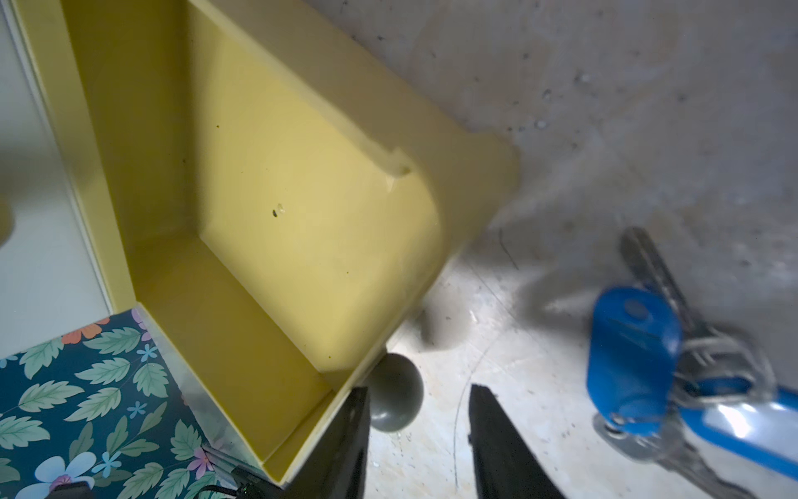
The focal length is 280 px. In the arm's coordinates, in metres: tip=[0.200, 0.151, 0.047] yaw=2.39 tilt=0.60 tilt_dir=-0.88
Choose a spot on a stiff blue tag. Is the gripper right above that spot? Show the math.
Stiff blue tag: at (630, 350)
Going straight down, the gripper lands at: (463, 333)
Offset right in the image ~ 0.056 m
Offset up in the image ~ 0.021 m, ignoring height (the point only appears below the landing spot because of the viewpoint)
Image right, in the arm's axes = (cos(yaw), sin(yaw)) = (cos(2.39), sin(2.39)) = (-0.731, 0.683)
Image up, in the arm's axes = (-sin(yaw), cos(yaw)) = (-0.683, -0.731)
Move = offset right * image right + offset up * image up = 0.056 * (-0.731, 0.683) + 0.021 * (-0.683, -0.731) = (-0.055, 0.023) m
Goal = tip + move = (0.200, 0.151) + (-0.055, 0.023) = (0.145, 0.174) m
Length of the move = sqrt((-0.055)**2 + 0.023**2) = 0.060 m
Lined up (within 0.02 m)? 0.060 >= 0.02, so no
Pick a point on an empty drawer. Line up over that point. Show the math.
Empty drawer: at (301, 216)
Going straight down, the gripper lands at: (463, 333)
Offset right in the image ~ -0.088 m
Offset up in the image ~ 0.040 m
Image right, in the arm's axes = (cos(yaw), sin(yaw)) = (cos(2.39), sin(2.39)) = (-0.731, 0.683)
Image up, in the arm's axes = (-sin(yaw), cos(yaw)) = (-0.683, -0.731)
Move = offset right * image right + offset up * image up = -0.088 * (-0.731, 0.683) + 0.040 * (-0.683, -0.731) = (0.037, -0.089) m
Goal = tip + move = (0.200, 0.151) + (0.037, -0.089) = (0.237, 0.062) m
Length of the move = sqrt(0.037**2 + (-0.089)**2) = 0.096 m
Lined up before moving (within 0.02 m)? 0.096 >= 0.02, so no
